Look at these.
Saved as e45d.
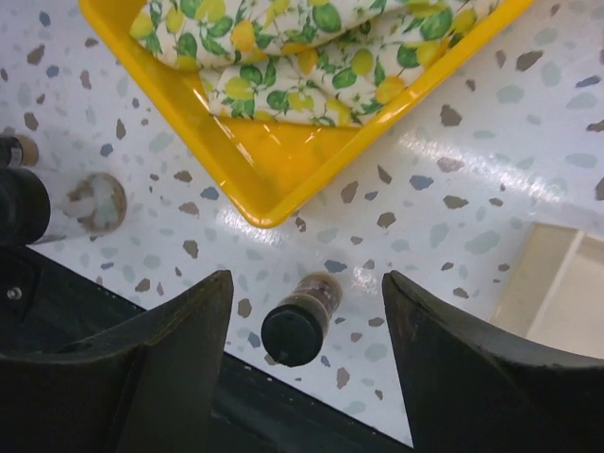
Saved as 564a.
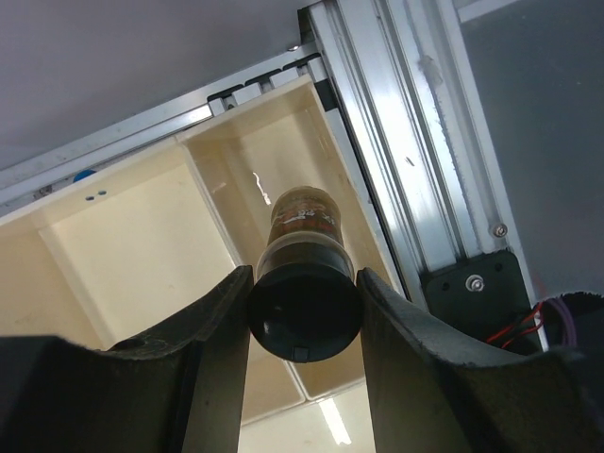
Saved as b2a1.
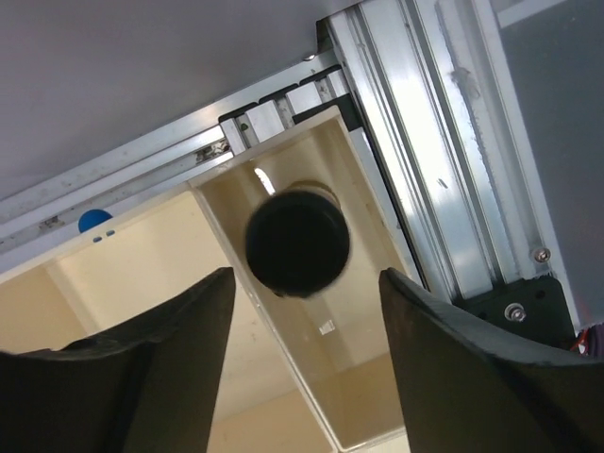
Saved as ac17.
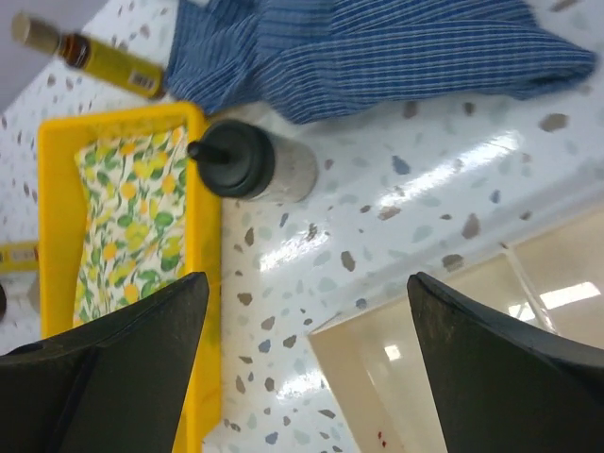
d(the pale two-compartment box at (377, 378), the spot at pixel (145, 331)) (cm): 30.6
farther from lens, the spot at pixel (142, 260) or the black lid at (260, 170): spot at pixel (142, 260)
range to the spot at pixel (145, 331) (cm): 9.3
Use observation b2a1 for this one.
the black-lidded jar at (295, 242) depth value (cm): 13.6
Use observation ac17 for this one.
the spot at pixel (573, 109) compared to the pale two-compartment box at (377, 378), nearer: spot at pixel (573, 109)
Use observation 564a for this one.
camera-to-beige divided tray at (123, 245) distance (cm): 27.2
